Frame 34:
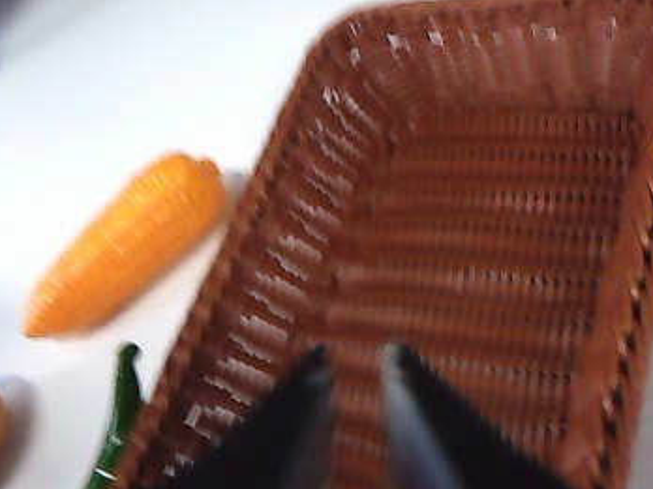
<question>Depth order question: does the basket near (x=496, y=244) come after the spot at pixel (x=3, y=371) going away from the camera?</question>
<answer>No.</answer>
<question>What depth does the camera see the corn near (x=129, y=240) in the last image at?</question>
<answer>That's 17.7 inches.</answer>
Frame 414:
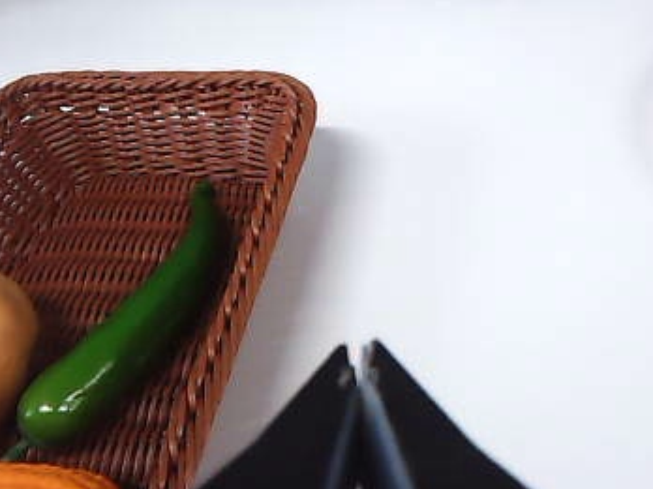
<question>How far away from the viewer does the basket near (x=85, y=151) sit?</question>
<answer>Around 19.6 inches.</answer>
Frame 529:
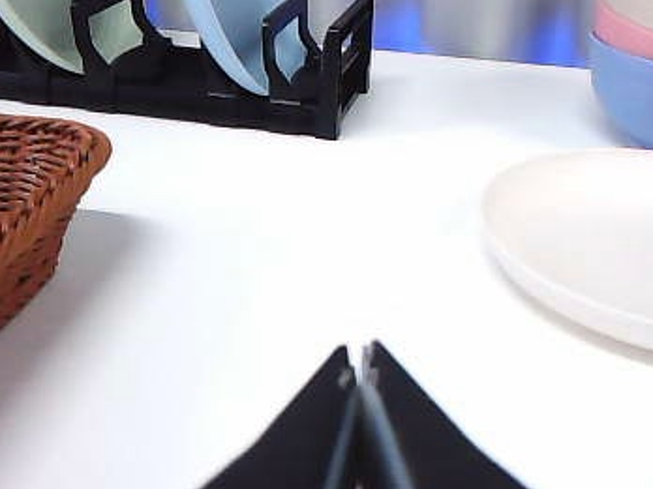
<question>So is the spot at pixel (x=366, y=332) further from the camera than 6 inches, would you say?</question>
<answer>Yes.</answer>
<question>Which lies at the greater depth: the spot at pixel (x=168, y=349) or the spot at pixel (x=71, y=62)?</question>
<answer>It would be the spot at pixel (x=71, y=62).</answer>
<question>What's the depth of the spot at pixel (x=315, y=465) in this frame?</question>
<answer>Somewhere near 3.6 inches.</answer>
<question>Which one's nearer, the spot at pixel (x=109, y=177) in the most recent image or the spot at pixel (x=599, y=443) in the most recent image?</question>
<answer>The spot at pixel (x=599, y=443) in the most recent image is closest.</answer>
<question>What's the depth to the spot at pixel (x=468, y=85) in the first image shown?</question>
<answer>Depth: 16.8 inches.</answer>
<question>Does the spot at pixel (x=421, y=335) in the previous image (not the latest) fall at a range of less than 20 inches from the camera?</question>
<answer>Yes.</answer>
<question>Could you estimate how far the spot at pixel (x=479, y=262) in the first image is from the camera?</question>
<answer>It's about 15.2 inches away.</answer>
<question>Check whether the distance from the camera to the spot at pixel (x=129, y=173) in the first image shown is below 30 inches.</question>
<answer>Yes.</answer>
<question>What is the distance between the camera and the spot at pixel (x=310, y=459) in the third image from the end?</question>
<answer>Depth: 4.2 inches.</answer>
